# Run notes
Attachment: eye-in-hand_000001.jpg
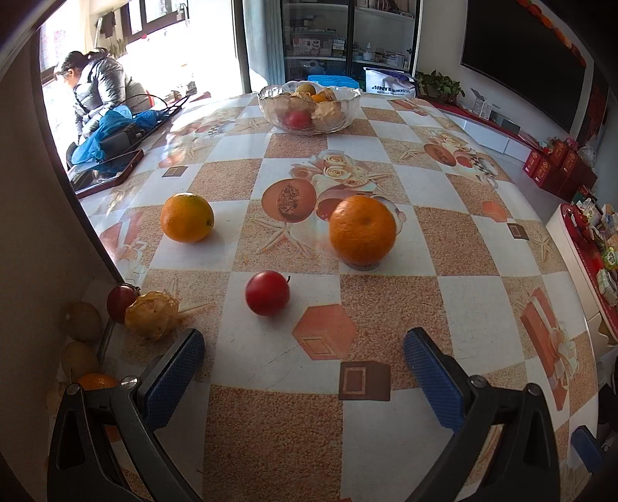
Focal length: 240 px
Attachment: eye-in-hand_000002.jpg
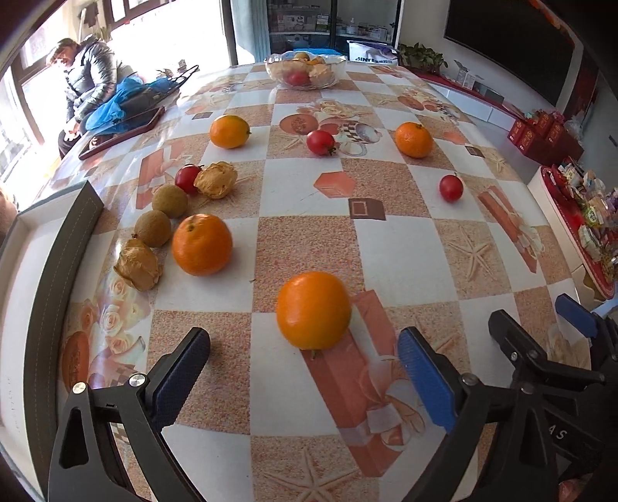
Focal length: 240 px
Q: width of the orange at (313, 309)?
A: 3.3 centimetres
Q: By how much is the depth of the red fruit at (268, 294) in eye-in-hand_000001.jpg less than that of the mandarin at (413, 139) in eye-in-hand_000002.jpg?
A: 7.1 centimetres
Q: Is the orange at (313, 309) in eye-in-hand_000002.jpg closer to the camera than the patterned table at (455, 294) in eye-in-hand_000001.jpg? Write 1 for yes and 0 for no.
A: 1
